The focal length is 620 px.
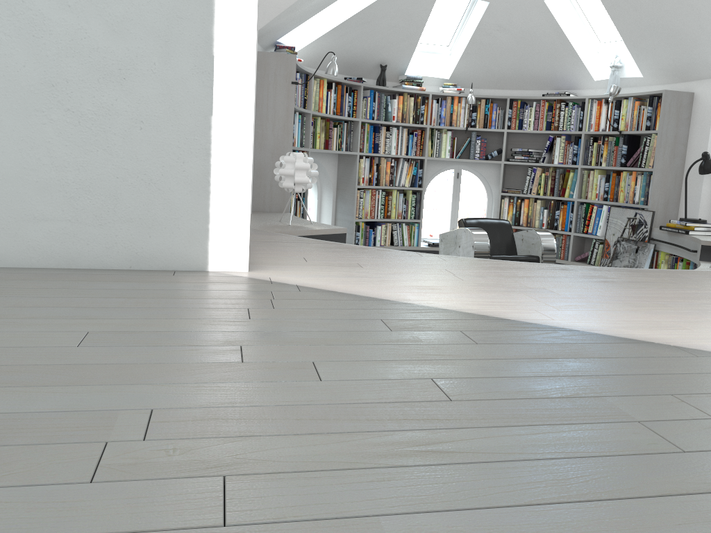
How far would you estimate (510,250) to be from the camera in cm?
580

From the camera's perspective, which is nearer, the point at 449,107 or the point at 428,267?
the point at 428,267

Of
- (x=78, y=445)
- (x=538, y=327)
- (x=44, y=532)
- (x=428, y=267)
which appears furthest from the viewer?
(x=428, y=267)

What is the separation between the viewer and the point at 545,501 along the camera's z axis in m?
0.92

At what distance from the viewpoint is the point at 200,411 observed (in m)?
1.17

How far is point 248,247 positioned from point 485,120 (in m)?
5.51

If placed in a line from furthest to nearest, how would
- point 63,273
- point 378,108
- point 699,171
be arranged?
point 378,108
point 699,171
point 63,273

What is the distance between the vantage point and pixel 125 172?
2426 millimetres

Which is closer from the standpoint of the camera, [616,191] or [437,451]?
[437,451]

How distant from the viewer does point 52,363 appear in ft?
4.51

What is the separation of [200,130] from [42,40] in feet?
2.13

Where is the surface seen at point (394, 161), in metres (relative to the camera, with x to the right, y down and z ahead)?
(0.47, -1.04, 7.40)

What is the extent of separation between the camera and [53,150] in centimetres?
236

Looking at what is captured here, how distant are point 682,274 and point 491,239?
2.62 metres

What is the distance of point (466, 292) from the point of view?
2.42 m

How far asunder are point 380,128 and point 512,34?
1.80 m

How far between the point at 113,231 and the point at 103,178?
0.70 ft

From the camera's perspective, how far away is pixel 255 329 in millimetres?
1736

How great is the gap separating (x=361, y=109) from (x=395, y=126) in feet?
2.53

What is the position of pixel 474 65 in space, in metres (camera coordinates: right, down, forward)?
(1.42, -2.18, 7.36)

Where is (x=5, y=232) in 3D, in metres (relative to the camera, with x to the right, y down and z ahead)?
(-1.35, -0.06, 2.37)

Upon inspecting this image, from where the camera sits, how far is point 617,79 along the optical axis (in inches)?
264

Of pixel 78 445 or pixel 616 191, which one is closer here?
pixel 78 445
